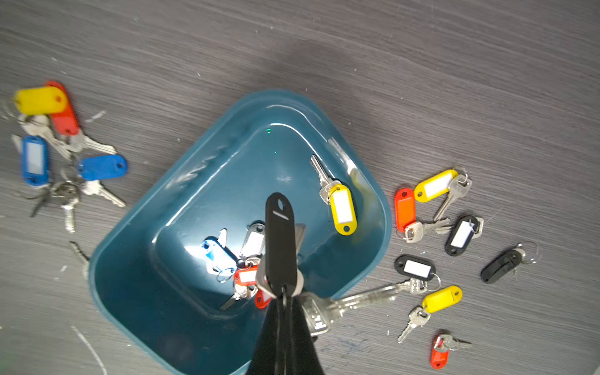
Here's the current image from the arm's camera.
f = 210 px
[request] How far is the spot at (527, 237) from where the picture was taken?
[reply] About 239 millimetres
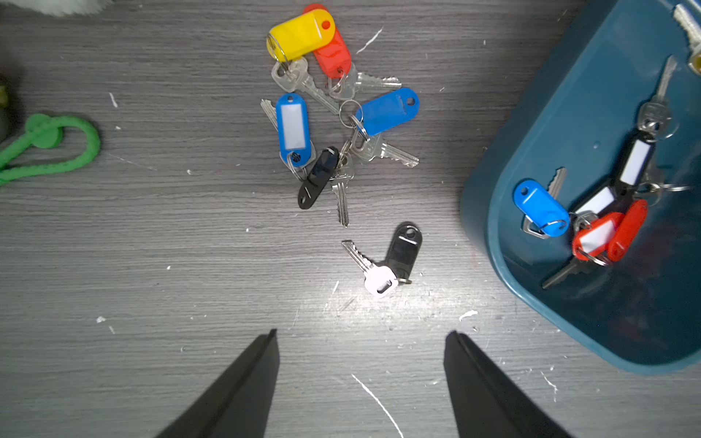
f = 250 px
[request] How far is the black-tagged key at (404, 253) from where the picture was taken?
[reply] About 193 millimetres
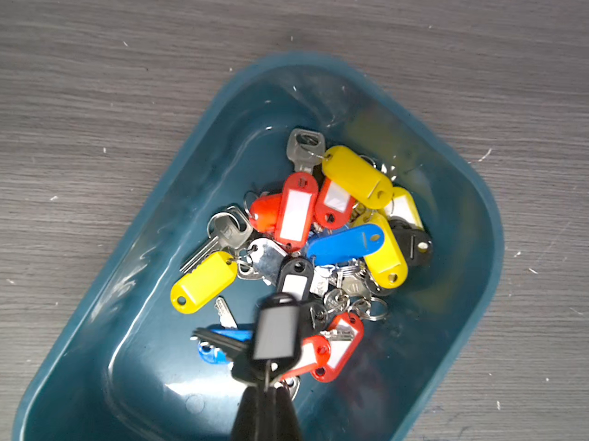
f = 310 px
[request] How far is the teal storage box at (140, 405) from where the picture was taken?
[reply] About 198 millimetres
